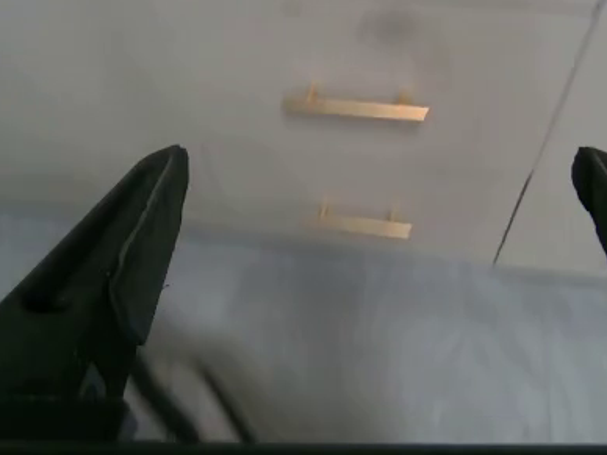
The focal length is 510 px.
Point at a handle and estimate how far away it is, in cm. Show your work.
Position in the image: (312, 105)
Opposite edges: (290, 98), (427, 108)
Apparent size = √((427 − 290)² + (108 − 98)²) = 137 px
Physical size ≈ 15.8 cm
Depth = focal length × physical size / apparent size = 510 × 15.8 / 137 = 58.8 cm
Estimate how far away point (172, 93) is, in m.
0.610
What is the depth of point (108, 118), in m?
0.666
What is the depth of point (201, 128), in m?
0.661
